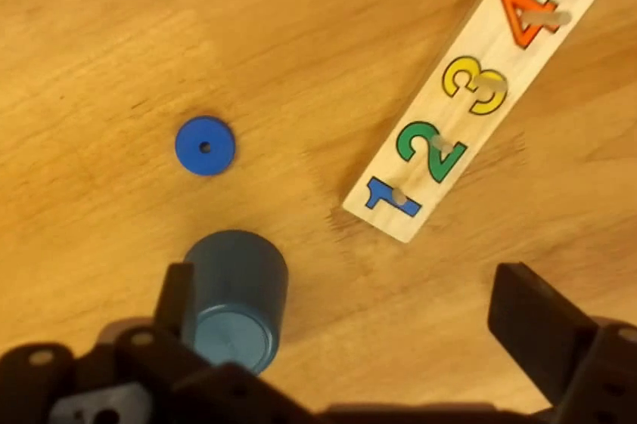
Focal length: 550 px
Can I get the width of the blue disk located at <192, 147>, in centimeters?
I'd say 3.9cm.
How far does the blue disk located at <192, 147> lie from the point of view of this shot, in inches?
Around 13.9in.
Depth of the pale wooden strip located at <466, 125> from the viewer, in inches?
13.7in.
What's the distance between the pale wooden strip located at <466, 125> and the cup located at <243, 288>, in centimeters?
Roughly 17.2cm.
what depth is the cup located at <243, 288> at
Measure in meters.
It's 0.334m away.
